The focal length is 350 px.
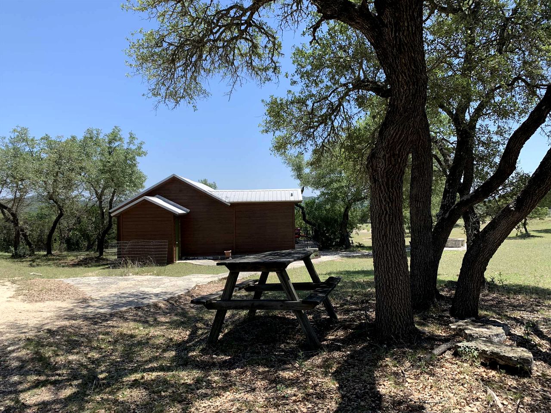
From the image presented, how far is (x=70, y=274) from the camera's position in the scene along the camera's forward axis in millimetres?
13977

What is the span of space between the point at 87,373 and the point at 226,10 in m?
5.93

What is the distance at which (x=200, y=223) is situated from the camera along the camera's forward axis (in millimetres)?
20688

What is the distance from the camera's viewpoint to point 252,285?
5969 millimetres

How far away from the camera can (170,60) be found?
6750mm

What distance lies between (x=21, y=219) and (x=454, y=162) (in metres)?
28.1

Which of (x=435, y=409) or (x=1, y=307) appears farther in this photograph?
(x=1, y=307)

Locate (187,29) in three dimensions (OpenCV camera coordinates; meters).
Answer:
(-1.76, -3.53, 6.89)

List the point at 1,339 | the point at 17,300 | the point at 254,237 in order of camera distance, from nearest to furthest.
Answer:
1. the point at 1,339
2. the point at 17,300
3. the point at 254,237

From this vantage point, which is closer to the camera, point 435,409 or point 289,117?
point 435,409

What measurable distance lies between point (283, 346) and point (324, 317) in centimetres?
141

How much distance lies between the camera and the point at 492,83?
245 inches

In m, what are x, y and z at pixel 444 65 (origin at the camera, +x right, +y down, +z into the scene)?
(3.39, -2.83, 6.94)

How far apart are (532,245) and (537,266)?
15.1 m

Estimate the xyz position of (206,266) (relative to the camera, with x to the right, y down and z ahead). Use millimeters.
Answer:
(-3270, 2839, 16500)

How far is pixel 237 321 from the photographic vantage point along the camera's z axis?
5742 mm

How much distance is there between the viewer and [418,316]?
529 cm

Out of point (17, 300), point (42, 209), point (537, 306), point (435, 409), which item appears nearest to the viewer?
point (435, 409)

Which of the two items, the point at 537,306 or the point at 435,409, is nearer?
the point at 435,409

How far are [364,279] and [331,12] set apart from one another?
8052mm

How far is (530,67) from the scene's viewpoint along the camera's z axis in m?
6.27

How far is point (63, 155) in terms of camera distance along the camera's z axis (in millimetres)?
20594

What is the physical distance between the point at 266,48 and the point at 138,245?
13.2m
